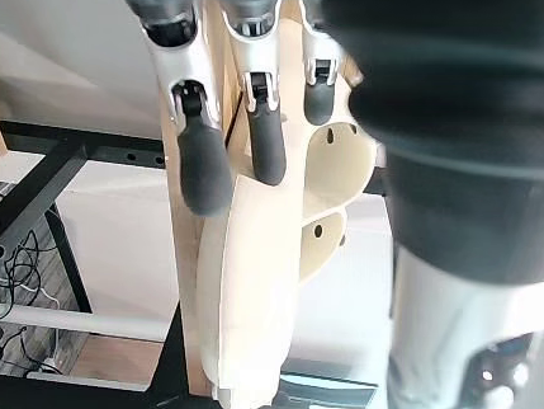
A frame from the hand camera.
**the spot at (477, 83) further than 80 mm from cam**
No

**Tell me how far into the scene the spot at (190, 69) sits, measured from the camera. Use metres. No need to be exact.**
0.10 m

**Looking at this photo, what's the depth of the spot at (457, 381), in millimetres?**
69 mm

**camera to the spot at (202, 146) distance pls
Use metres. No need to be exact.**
0.11 m

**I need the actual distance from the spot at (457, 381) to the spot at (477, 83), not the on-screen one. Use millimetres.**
53 mm

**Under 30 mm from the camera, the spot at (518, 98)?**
No

